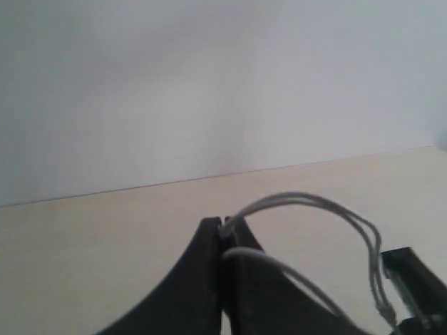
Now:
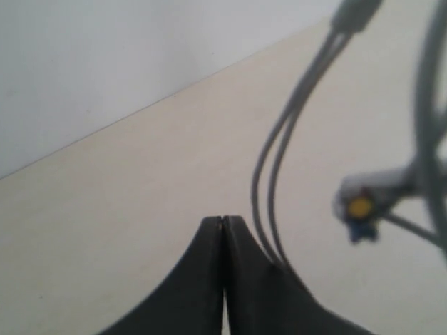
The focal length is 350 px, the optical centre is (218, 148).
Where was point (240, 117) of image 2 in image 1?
[266, 227]
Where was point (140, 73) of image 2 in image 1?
[190, 157]
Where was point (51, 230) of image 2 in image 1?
[59, 277]
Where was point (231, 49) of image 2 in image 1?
[274, 161]
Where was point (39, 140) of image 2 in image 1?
[80, 185]
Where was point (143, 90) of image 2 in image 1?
[186, 171]
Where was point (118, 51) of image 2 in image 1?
[181, 134]
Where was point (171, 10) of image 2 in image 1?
[237, 115]
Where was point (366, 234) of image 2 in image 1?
out of view
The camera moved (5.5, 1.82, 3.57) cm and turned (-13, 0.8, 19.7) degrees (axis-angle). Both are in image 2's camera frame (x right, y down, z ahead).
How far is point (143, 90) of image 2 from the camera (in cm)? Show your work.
In image 1: (186, 171)
Lens distortion: small
With the camera's turn undone = (186, 171) rotated by (13, -0.8, -19.7) degrees = (177, 103)
Shift in x = 177 − 143 = 34 px
Pixels from centre = 177 − 218 = -41 px
Depth = (focal length × move right − pixels from centre × move ahead) / shift = (350 × 5.5 − (-41) × 3.57) / 34 = (1925 − (-146.37)) / 34 = 2071.37 / 34 = 60.9 cm
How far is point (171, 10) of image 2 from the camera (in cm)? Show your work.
In image 1: (237, 115)
Lens distortion: small
With the camera's turn undone = (237, 115) rotated by (13, -0.8, -19.7) degrees = (206, 29)
Shift in x = 206 − 171 = 35 px
Pixels from centre = 206 − 218 = -12 px
Depth = (focal length × move right − pixels from centre × move ahead) / shift = (350 × 5.5 − (-12) × 3.57) / 35 = (1925 − (-42.84)) / 35 = 1967.84 / 35 = 56.2 cm
